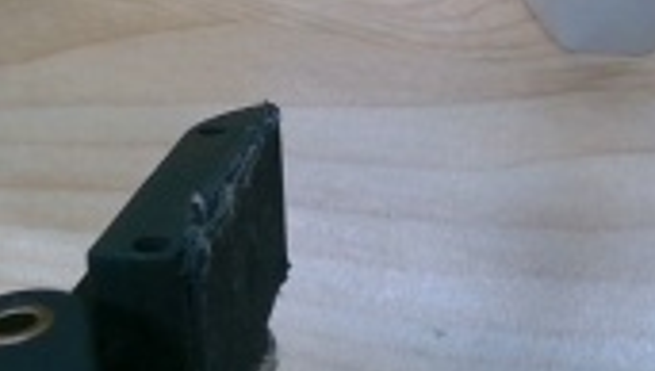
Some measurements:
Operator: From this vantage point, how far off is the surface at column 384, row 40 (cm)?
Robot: ~18.1 cm
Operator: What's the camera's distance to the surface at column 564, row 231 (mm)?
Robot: ~154 mm
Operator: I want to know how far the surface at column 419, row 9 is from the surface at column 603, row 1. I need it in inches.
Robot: ~1.7 in
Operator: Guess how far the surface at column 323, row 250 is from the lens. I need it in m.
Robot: ~0.158 m
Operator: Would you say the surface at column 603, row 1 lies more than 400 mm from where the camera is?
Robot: no
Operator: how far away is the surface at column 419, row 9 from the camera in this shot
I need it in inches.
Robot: ~7.3 in
